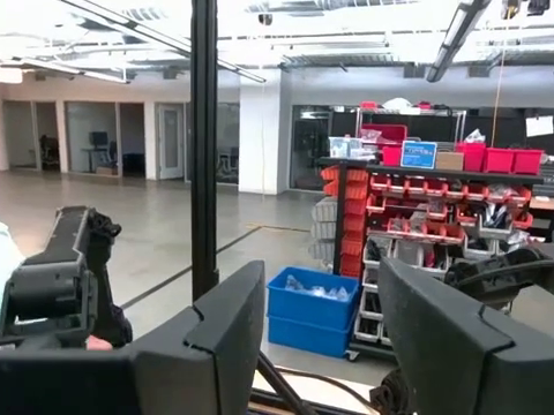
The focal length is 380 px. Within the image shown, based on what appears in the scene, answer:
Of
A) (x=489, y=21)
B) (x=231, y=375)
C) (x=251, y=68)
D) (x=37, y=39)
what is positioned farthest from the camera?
(x=251, y=68)

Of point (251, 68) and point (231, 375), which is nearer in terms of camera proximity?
point (231, 375)

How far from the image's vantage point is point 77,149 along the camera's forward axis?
19.088ft

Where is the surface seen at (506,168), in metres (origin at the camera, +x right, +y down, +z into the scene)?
(1.204, -0.203, 1.927)

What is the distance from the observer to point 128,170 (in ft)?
19.489

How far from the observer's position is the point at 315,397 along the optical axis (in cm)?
75.3

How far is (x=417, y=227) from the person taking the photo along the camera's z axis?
214.1 cm

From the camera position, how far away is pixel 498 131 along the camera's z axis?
4234 millimetres

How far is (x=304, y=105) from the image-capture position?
18.833ft

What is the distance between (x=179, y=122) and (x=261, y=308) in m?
6.202

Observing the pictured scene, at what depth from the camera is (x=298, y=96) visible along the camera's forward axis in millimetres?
5739

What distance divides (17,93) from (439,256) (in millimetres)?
6282

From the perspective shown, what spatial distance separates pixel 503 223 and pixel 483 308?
2.192 m

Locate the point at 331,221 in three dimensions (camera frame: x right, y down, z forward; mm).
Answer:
(399, 105, 2710)

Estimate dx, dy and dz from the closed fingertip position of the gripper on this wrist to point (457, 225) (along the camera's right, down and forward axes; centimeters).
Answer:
(98.8, 8.0, 193.1)

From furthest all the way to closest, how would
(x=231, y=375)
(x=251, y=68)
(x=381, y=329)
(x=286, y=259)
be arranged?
1. (x=251, y=68)
2. (x=286, y=259)
3. (x=381, y=329)
4. (x=231, y=375)

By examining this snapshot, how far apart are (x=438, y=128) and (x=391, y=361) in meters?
2.754

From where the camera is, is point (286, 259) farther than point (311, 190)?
No

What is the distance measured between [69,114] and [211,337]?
21.828 ft

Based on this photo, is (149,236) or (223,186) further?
(223,186)

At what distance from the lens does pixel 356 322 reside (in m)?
2.268

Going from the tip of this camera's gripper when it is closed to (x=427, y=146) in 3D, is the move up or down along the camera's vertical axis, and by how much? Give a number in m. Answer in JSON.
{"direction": "up", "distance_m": 0.346}

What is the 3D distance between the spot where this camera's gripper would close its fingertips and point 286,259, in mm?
3702

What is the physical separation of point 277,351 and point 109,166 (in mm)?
4748

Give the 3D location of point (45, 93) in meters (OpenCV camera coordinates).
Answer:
(-3.468, -1.703, 5.623)

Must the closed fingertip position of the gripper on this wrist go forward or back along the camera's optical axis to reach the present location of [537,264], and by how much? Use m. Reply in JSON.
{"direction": "forward", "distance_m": 0.268}

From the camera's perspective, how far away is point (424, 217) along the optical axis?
2.137m
